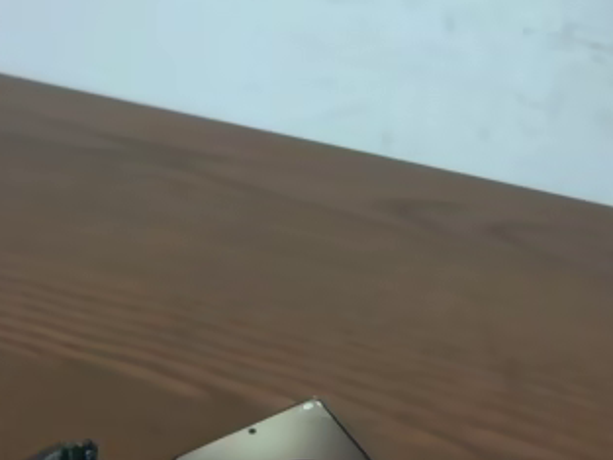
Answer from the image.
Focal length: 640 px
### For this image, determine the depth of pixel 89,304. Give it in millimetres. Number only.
383

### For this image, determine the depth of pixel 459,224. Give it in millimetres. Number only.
518

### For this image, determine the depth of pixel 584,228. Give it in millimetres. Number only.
543

